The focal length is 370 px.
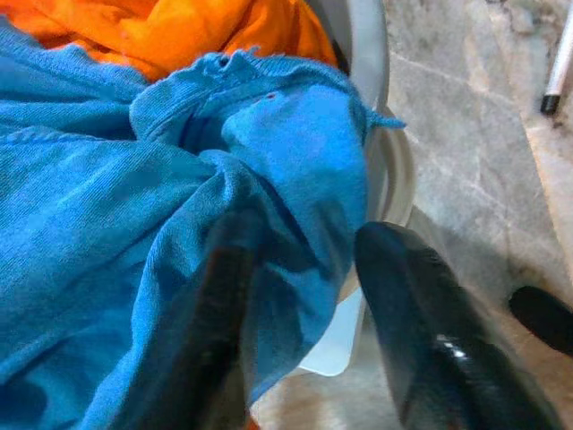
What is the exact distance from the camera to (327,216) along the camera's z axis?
0.380 feet

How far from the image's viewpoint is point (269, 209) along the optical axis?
0.377ft

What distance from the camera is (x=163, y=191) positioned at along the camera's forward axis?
107 millimetres

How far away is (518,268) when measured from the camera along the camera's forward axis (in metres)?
0.619

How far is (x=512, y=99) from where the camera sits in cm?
69.5

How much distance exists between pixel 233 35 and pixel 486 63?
739mm

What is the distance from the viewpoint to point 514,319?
23.72 inches

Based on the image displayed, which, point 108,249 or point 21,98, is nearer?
point 108,249

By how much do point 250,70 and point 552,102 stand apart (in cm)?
73.8

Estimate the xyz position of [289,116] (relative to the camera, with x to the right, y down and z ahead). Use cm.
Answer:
(0.0, -3.5, 12.7)

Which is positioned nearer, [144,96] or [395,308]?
[395,308]

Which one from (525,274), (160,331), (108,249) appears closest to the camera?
(160,331)

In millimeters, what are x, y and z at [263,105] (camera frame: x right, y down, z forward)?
(-9, -40, 133)

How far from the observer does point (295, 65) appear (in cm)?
12.8

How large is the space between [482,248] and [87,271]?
2.225 feet

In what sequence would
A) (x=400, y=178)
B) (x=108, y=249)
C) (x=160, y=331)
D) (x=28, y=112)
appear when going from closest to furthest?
(x=160, y=331) < (x=108, y=249) < (x=28, y=112) < (x=400, y=178)

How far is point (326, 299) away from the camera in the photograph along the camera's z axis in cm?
11.6

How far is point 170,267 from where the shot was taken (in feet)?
0.323

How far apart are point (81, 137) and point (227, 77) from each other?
0.056 m

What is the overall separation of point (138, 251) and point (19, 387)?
0.047 metres

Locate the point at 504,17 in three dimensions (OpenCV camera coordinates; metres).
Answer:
(0.449, -0.411, 0.746)

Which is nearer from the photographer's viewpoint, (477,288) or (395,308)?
(395,308)

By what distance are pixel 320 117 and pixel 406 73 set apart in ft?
2.455
